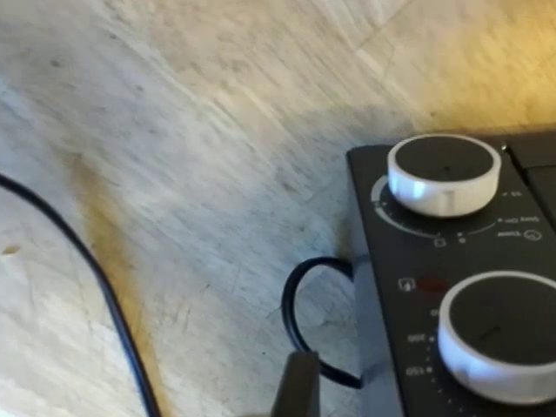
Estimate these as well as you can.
Ignore everything else; how wide is the top knob at (443, 166)? Answer in mm. Leave out the unit.
Answer:
41
So how far away from us is the top knob at (443, 166) in this picture? Answer in mm. Leave out the unit.
Answer:
240
